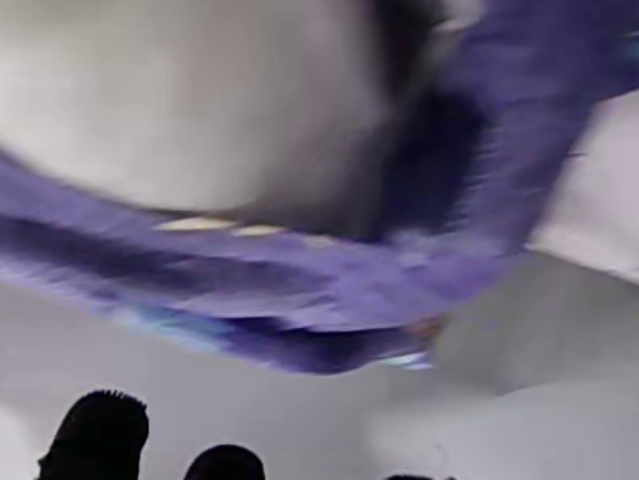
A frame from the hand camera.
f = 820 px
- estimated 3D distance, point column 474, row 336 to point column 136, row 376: 25.3 cm
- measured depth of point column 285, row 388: 62.4 cm
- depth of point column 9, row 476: 59.3 cm
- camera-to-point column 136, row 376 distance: 60.7 cm
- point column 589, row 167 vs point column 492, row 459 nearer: Point column 589, row 167
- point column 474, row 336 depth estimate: 63.4 cm
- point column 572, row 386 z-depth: 61.0 cm
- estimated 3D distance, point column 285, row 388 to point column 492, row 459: 15.3 cm
